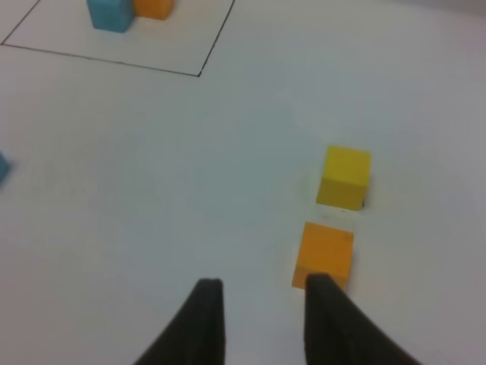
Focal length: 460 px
Side of the yellow block at pixel (345,177) the gripper is on (as seen in the image): left
The gripper lines up with the orange block at pixel (324,255) by moving to the right.
